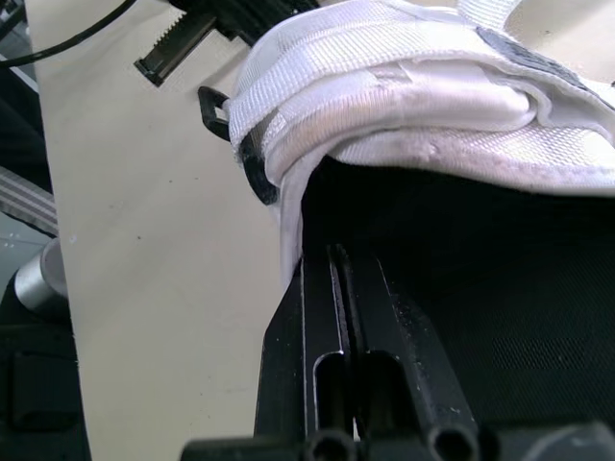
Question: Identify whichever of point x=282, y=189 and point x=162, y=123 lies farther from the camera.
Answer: Point x=162, y=123, by depth.

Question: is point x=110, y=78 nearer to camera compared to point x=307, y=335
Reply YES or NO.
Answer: NO

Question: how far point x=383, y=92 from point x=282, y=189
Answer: approx 0.030 meters

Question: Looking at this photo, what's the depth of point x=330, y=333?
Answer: 0.062 meters.

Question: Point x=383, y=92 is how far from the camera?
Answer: Estimated at 0.072 meters.

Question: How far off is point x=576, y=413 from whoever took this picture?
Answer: Looks like 0.077 meters.

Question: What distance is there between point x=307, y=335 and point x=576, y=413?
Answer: I'd say 0.060 meters.

